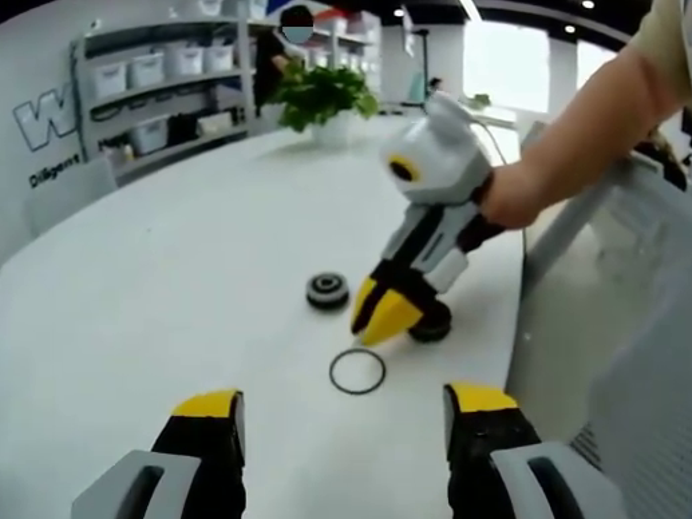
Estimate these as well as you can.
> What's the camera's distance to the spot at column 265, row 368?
About 21.6 cm from the camera.
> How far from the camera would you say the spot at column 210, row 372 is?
The spot at column 210, row 372 sits about 21.0 cm away.
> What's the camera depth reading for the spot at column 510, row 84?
Depth: 370.1 cm.
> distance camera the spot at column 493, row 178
It's about 20.6 cm away.
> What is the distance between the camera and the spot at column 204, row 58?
Approximately 166.9 cm.
